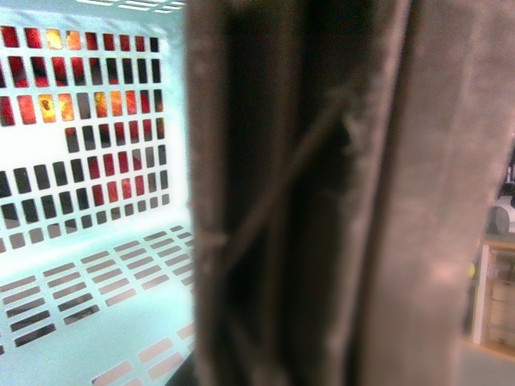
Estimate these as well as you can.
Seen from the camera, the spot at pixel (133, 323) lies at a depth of 24.0 cm.
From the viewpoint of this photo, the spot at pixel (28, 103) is 24.3 cm away.
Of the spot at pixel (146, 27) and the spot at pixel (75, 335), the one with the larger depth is the spot at pixel (146, 27).
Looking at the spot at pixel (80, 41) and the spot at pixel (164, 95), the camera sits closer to the spot at pixel (80, 41).
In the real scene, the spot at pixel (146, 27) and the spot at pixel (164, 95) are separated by 5.8 cm, point to point.
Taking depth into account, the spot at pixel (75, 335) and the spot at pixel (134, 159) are 15.4 cm apart.
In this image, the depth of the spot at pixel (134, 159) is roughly 31.1 cm.
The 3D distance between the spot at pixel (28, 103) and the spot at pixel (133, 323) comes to 17.8 cm.
